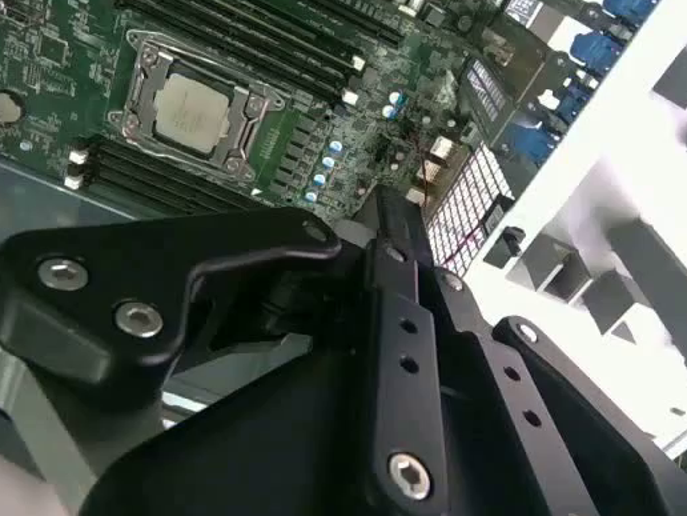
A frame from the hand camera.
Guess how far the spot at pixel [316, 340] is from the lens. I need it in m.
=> Approximately 0.117 m.
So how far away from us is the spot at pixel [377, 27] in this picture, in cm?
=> Approximately 30.6 cm.
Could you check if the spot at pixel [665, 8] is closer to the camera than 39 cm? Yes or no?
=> Yes.
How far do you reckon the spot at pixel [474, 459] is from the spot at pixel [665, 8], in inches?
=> Approximately 6.1 in.
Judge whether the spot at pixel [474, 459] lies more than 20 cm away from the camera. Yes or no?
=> No.
